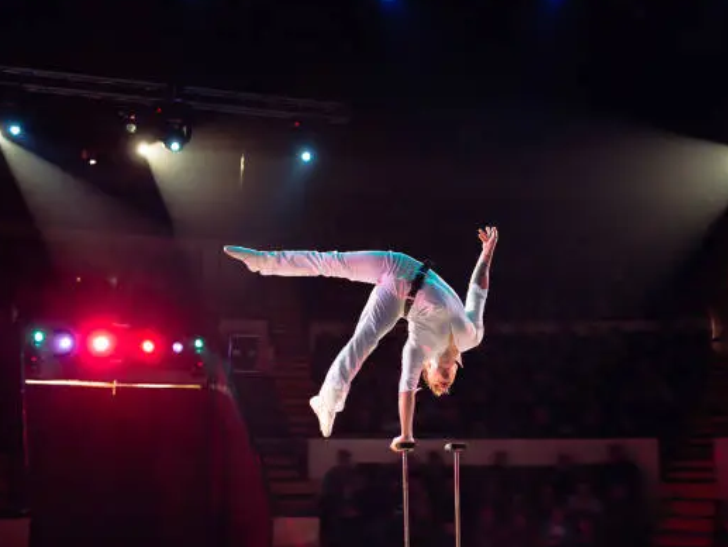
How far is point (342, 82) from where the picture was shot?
7934mm

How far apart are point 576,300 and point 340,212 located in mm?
2623

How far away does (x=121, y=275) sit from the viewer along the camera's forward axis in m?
10.8

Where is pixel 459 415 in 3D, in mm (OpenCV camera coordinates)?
(867, 1281, 8967)

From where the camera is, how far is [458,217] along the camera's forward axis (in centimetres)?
1021

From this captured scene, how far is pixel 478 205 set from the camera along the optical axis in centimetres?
1009

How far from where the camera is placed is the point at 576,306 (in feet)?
33.5

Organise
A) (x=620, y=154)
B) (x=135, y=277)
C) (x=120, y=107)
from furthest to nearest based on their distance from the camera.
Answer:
(x=135, y=277) → (x=620, y=154) → (x=120, y=107)

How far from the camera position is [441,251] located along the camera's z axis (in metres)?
10.2

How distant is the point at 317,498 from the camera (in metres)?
8.43

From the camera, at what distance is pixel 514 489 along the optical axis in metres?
8.19

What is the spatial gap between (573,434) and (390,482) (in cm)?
175

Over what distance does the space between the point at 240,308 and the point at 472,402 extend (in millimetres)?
3266

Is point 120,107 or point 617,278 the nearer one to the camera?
point 120,107

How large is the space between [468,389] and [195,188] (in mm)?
3405

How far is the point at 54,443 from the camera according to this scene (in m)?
7.79

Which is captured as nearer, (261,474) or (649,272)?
(261,474)

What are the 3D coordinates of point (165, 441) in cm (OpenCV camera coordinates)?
(-160, 136, 806)

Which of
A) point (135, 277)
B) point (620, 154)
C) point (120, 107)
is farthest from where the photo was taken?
point (135, 277)

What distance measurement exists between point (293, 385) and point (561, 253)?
3186 millimetres

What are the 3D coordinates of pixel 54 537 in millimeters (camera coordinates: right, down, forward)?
(-2418, 2061, 7815)

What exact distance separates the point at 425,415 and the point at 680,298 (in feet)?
10.8
